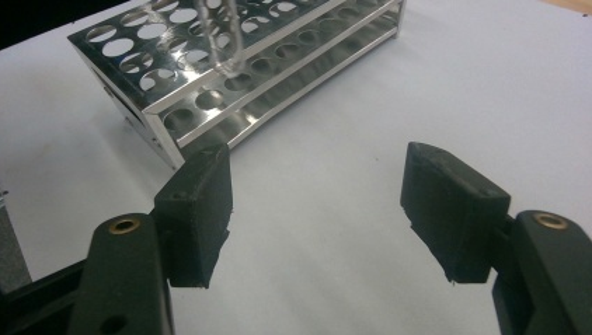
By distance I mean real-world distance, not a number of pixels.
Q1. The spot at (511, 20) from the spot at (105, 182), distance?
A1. I get 0.392 m.

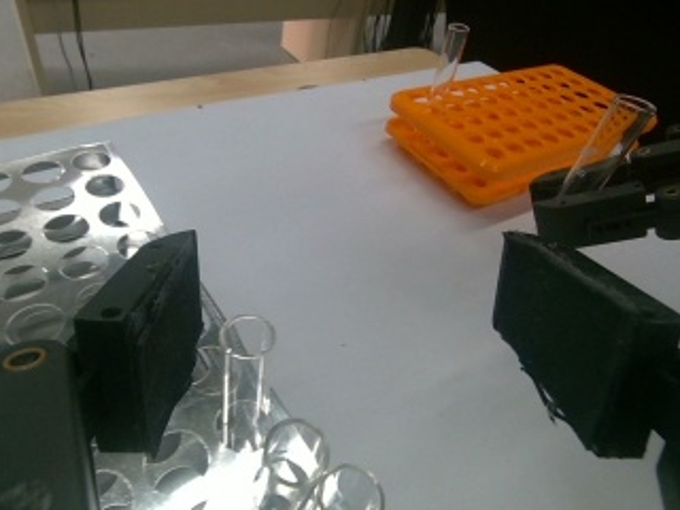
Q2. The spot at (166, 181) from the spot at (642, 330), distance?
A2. I get 0.324 m.

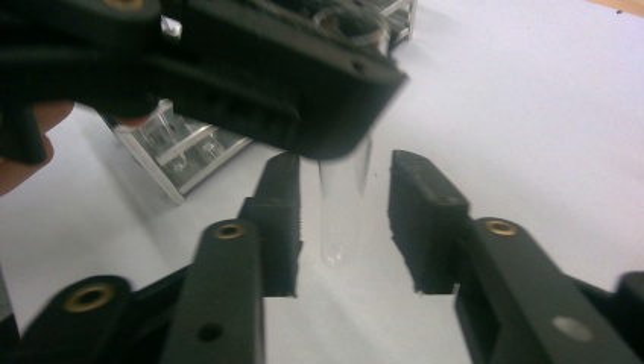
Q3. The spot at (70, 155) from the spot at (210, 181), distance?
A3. I get 0.119 m.

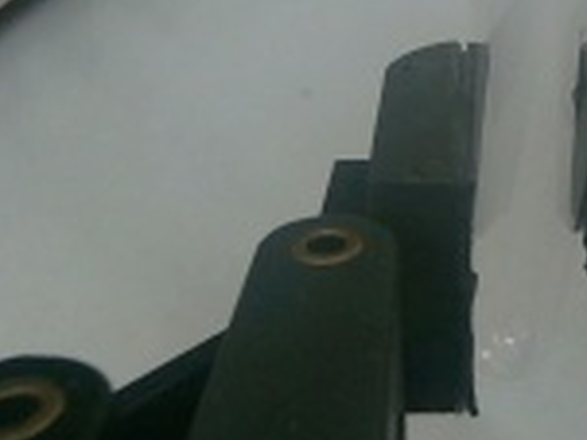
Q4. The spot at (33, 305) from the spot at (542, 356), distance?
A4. I get 0.111 m.

